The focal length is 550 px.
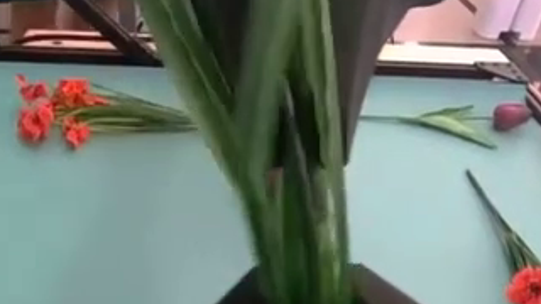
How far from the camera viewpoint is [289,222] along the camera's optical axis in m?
0.092

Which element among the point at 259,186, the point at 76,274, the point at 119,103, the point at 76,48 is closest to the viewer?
the point at 259,186

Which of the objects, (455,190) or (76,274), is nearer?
(76,274)

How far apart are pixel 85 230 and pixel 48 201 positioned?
0.061 m

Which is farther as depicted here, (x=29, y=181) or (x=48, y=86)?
(x=48, y=86)

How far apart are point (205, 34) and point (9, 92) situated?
2.225 ft

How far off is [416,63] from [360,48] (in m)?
0.762

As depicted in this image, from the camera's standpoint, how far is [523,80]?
2.626ft

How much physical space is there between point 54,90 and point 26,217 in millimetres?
194

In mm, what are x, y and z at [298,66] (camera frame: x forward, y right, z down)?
(88, 4, -13)

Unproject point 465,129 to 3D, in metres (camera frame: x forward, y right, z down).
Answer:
(0.692, 0.244, -0.027)

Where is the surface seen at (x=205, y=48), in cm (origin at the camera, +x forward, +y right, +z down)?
(9.1, -1.1, -1.7)

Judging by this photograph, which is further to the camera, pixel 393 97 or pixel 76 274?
pixel 393 97

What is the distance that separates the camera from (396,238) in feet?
1.709

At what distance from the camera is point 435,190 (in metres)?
0.590

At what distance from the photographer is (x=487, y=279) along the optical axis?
0.484 m

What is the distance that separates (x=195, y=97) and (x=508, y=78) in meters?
0.799

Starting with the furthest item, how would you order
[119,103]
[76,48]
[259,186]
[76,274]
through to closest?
1. [76,48]
2. [119,103]
3. [76,274]
4. [259,186]

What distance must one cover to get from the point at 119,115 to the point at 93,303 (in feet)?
0.889

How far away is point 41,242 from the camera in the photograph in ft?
1.578

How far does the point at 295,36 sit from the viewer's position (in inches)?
3.42

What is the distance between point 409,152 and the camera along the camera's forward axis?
0.647 m

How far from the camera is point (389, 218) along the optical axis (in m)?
0.544
